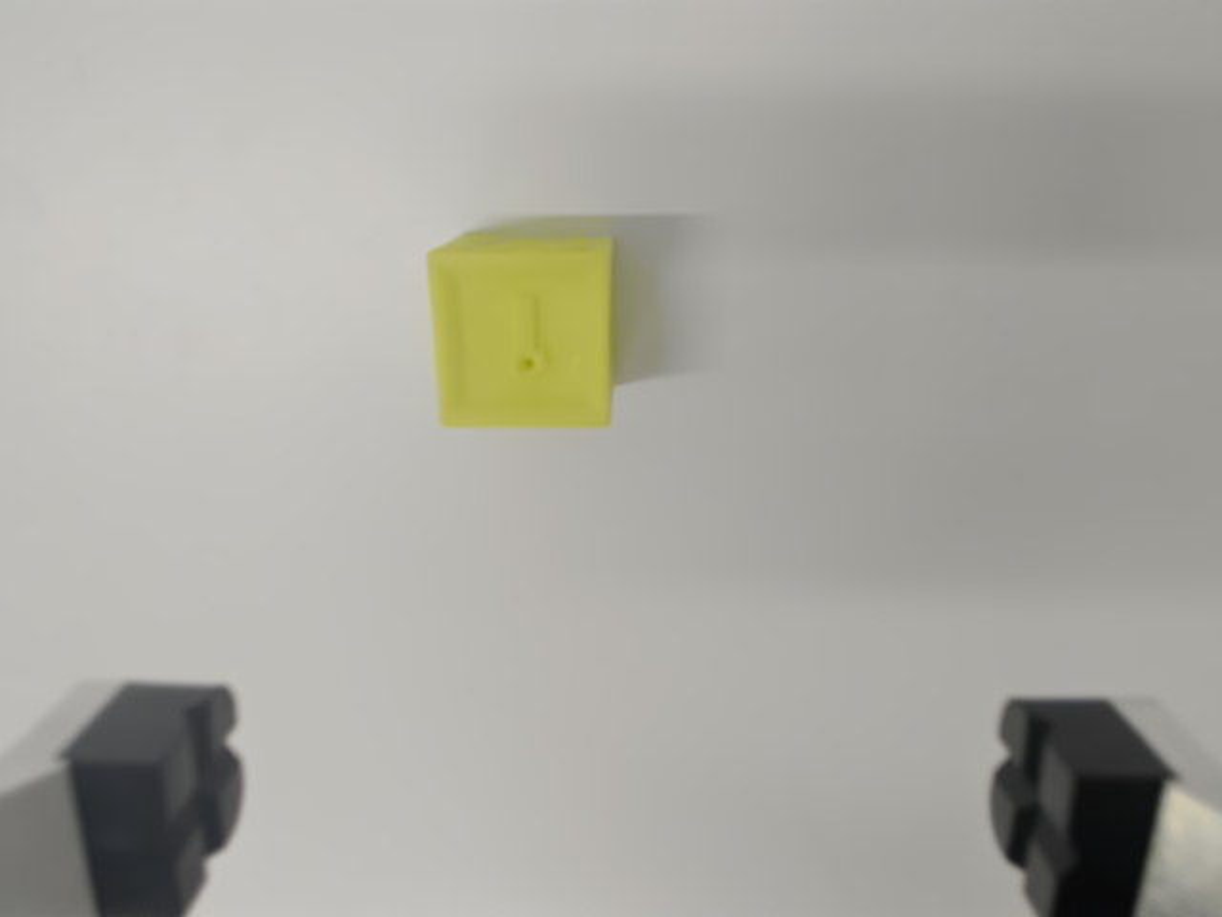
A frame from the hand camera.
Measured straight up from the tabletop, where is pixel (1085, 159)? 0mm
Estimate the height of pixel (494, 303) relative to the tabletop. 50mm
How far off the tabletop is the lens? 343mm
